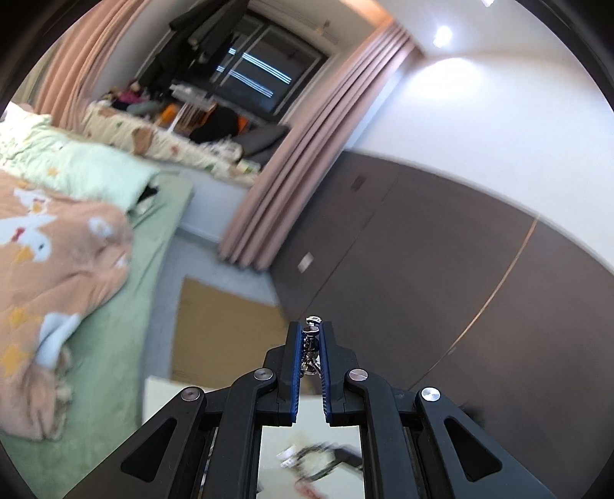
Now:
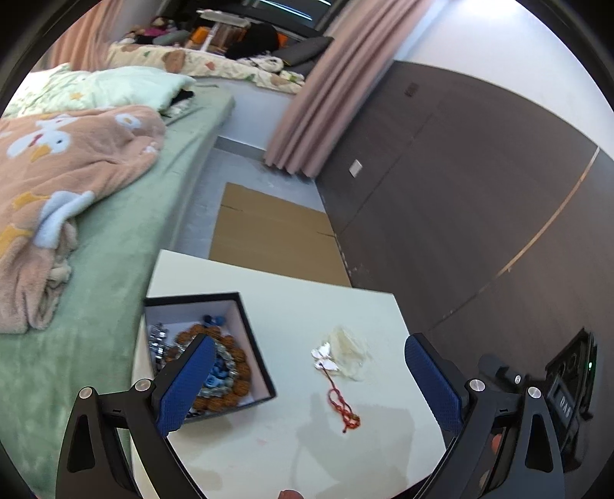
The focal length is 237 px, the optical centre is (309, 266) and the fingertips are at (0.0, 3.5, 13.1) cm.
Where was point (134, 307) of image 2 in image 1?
[133, 426]
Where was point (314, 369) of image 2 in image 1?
[280, 468]
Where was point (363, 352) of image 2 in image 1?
[320, 446]
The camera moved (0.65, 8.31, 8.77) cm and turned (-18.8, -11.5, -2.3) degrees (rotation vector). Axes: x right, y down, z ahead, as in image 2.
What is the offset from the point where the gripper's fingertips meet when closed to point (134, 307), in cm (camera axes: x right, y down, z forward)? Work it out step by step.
In image 1: (133, 426)
Lens distortion: too large to triangulate
Estimated depth ≈ 22.5 cm
Right of the camera ≈ -21.0 cm
Down from the camera ≈ 4.9 cm
From the fingertips = (right, down, depth) - fingertips = (-21.0, 4.9, 22.5) - (0.0, 3.5, 13.1) = (-21.0, 1.4, 9.4) cm
Between the fingers? no
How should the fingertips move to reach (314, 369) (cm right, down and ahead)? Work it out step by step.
In image 1: (280, 468)
Lens distortion: too large to triangulate
Estimated depth ≈ 28.9 cm
Right of the camera ≈ 0.7 cm
Down from the camera ≈ 13.4 cm
From the fingertips = (right, down, depth) - fingertips = (0.7, 13.4, 28.9) - (0.0, 3.5, 13.1) = (0.7, 9.9, 15.8) cm
Between the fingers? no
